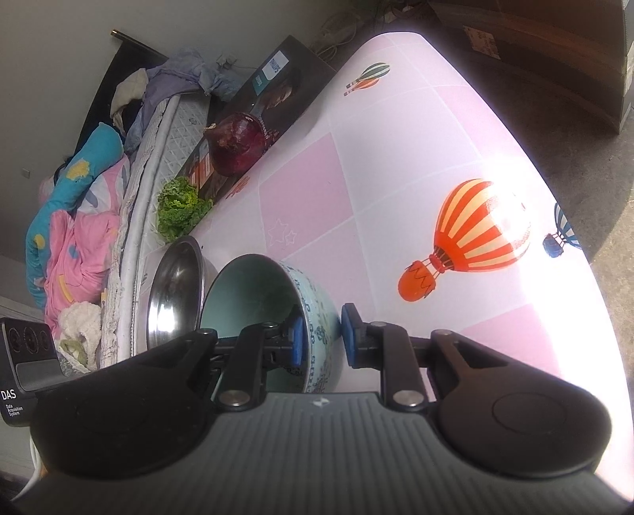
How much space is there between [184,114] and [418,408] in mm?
1397

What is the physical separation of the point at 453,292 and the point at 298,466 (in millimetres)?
134

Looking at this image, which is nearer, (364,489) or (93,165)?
(364,489)

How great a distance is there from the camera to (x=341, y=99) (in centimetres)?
27.1

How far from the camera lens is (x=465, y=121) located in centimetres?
19.3

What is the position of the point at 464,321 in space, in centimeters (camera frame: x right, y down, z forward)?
(7.5, 4.2, 13.9)

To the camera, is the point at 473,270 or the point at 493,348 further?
the point at 473,270

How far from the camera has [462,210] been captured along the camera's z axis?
0.163 m

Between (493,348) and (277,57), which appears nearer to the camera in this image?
(493,348)

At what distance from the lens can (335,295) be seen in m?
0.203

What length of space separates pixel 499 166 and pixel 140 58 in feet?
5.803

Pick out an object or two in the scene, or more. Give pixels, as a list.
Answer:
- blue-patterned outer wall (317, 321)

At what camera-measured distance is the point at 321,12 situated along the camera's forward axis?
1.198 metres

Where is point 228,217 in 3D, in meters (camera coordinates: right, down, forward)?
(-0.111, -0.029, 0.343)

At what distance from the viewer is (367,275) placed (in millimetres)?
191

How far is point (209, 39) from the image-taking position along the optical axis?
1224 millimetres

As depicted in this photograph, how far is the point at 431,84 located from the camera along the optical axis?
223mm

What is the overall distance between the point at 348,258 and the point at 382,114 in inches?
4.94
